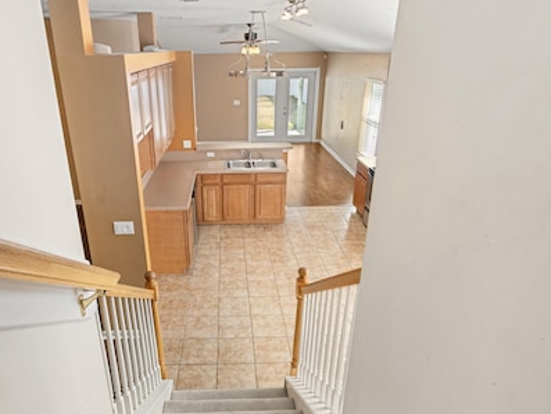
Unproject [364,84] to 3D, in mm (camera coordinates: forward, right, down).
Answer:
(7775, 1620, -2320)

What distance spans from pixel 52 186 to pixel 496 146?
1.02 metres

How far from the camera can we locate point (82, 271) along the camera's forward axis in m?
1.07

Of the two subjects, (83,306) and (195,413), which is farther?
(195,413)

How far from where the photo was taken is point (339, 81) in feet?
30.9

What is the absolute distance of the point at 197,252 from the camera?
5.39 metres

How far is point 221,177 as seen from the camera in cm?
595

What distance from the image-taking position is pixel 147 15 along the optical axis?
462 centimetres

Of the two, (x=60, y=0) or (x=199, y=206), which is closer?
(x=60, y=0)

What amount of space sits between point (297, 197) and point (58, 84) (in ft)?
16.3

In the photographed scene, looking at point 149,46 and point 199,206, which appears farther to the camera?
point 199,206

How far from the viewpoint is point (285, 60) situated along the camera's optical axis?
10163mm

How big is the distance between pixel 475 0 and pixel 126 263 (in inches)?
137

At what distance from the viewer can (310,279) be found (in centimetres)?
500

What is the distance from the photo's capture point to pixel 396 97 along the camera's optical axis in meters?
1.05

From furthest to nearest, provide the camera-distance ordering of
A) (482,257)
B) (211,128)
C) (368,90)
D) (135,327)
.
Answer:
1. (211,128)
2. (368,90)
3. (135,327)
4. (482,257)

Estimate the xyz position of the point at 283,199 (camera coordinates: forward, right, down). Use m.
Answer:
(6.19, 0.09, -0.12)

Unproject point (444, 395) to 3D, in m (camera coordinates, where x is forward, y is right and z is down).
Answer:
(0.91, 0.36, 0.41)

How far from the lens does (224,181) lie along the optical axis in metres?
5.97

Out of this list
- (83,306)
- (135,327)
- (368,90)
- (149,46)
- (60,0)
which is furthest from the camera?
(368,90)

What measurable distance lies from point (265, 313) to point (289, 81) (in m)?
7.81

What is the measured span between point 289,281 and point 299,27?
475cm

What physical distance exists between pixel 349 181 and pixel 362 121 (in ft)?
4.06
